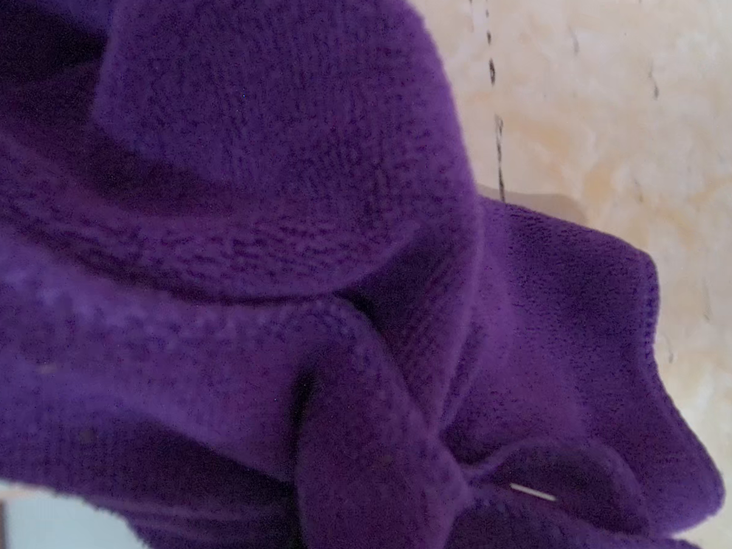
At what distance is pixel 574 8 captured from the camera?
0.570ft

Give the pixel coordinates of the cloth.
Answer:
[207, 232]

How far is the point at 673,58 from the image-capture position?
191mm

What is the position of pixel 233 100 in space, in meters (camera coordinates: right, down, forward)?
(-0.022, -0.027, 0.066)

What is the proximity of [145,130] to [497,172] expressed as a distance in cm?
12.3

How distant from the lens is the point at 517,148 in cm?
15.9

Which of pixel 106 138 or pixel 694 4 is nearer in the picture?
pixel 106 138

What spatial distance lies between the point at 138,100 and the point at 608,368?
0.473 ft

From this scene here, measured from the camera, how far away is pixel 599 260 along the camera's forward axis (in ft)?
0.449

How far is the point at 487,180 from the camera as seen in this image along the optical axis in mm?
154

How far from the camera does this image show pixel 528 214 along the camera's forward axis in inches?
5.67

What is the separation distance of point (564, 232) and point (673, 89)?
4.18 inches

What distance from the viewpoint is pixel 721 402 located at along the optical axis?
0.605 feet

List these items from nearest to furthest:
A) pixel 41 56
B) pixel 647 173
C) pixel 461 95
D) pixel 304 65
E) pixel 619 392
pixel 304 65 < pixel 41 56 < pixel 619 392 < pixel 461 95 < pixel 647 173

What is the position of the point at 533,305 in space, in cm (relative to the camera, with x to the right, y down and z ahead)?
(5.5, 1.0, 13.8)

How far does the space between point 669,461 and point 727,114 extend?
162 mm

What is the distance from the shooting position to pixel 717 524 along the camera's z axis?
0.179 m

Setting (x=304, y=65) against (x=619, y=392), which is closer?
(x=304, y=65)
